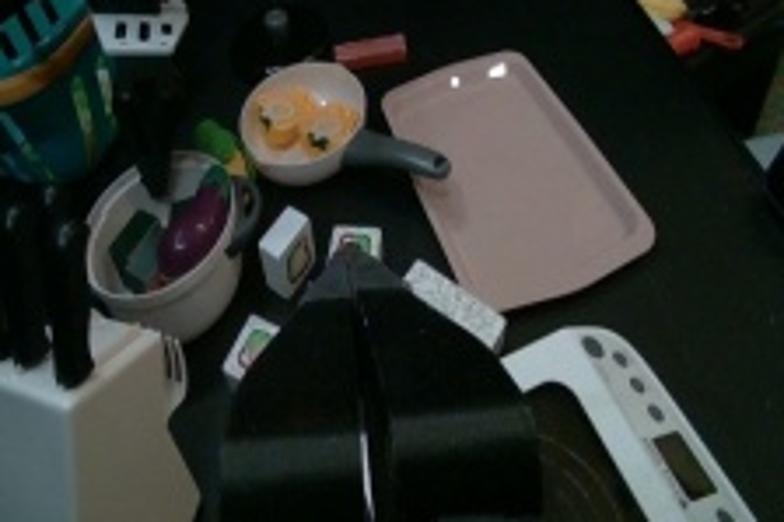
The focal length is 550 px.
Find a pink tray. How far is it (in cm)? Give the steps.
Position in the image: (537, 180)
Endpoints: (466, 62), (573, 290)
Span in pixels = √((573 − 466)² + (290 − 62)²) = 252 px
Physical span ≈ 20.3 cm
Depth = focal length × physical span / span in pixels = 550 × 20.3 / 252 = 44.3 cm
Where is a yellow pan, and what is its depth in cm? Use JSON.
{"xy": [309, 106], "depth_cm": 49.8}
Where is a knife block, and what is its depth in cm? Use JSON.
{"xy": [47, 460], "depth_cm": 22.5}
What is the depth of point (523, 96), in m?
0.48
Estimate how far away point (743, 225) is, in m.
0.37
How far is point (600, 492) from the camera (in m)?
0.28
